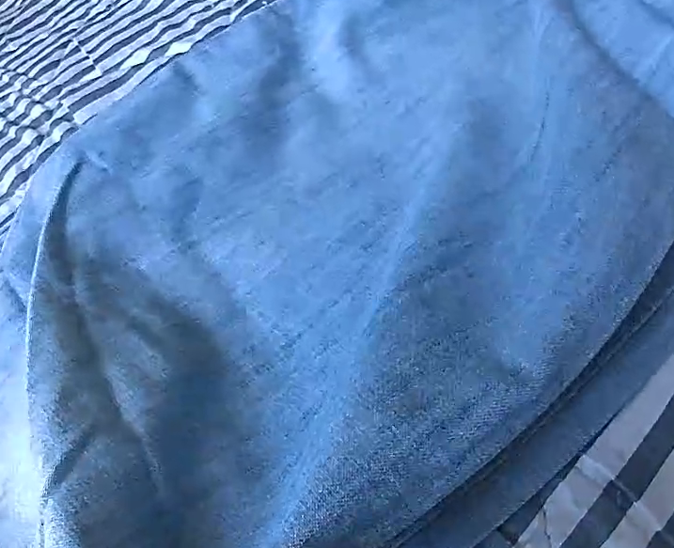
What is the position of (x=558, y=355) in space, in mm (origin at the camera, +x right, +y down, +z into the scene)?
(66, 21, 162)

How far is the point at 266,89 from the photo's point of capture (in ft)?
0.814

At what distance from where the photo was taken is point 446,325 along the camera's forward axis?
0.166m

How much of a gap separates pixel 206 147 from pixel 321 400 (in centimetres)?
12.1

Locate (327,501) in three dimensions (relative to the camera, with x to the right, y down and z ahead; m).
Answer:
(-0.002, 0.054, 0.131)

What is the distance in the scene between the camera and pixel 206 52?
26.3 cm

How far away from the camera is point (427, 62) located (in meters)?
0.255

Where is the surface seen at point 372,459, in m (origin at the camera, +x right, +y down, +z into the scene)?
(0.009, 0.045, 0.138)

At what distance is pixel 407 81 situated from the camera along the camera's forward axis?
0.811 feet

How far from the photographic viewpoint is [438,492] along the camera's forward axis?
140mm

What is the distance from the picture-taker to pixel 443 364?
15.8 cm

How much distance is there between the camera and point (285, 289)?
191 mm

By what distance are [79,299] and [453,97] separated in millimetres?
168

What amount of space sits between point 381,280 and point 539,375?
2.22 inches

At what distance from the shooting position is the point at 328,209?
0.208 m

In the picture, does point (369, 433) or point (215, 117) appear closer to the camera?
point (369, 433)

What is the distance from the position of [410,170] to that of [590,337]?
88mm

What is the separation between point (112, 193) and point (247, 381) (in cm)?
10.0

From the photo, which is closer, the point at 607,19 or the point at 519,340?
the point at 519,340

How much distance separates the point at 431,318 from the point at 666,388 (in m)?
0.089

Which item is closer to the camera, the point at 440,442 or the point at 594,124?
the point at 440,442
